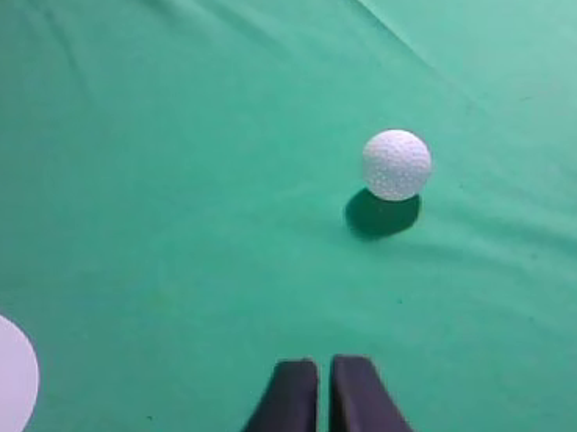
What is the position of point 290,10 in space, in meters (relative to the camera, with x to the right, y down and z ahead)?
(0.001, -0.166, 0.620)

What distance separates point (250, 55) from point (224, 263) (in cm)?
21.3

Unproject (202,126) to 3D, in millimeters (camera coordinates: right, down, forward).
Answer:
(-57, -60, 515)

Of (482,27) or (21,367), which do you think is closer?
(21,367)

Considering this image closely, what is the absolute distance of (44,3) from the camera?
0.659 meters

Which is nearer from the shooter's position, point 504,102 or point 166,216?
point 166,216

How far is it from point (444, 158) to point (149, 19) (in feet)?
0.951

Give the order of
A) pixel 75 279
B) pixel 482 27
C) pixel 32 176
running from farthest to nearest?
pixel 482 27 > pixel 32 176 > pixel 75 279

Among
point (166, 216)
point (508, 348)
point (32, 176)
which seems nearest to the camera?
point (508, 348)

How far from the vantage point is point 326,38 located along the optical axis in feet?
1.915

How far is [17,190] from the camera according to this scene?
48.1 centimetres

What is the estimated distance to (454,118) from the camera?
0.498m

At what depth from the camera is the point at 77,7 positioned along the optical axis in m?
0.650

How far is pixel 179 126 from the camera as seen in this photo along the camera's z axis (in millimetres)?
518

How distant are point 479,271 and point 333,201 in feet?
0.316

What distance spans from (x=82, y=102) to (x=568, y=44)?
34.9cm

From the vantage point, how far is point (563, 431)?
33.0 centimetres

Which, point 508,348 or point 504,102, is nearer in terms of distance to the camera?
point 508,348

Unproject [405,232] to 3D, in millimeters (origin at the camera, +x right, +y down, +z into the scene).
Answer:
(65, 9, 426)

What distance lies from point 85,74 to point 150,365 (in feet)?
0.914

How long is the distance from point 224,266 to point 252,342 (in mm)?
54

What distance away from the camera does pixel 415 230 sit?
0.425 meters

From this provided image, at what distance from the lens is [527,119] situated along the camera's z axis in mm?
490
